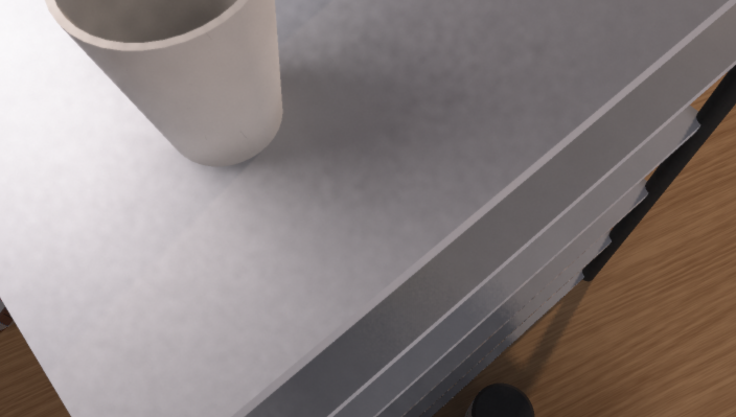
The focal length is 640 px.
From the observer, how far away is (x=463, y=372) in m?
0.756

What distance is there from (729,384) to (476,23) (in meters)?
0.788

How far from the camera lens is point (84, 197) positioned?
0.273 m

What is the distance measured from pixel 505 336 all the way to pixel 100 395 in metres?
0.604

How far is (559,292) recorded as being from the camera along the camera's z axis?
93.0 cm

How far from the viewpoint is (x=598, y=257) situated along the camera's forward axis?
873mm

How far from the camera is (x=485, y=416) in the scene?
2.517 feet

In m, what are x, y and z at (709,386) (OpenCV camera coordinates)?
(0.457, 0.238, 0.878)

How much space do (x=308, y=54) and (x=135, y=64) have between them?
0.116m

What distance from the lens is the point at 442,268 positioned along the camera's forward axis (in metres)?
0.392

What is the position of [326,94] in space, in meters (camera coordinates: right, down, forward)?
(-0.019, -0.052, 0.291)

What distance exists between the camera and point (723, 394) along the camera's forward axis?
2.863 ft

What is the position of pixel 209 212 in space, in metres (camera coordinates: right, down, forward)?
(-0.067, 0.002, 0.267)

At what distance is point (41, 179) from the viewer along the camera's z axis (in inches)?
10.96

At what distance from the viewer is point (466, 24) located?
0.999 feet
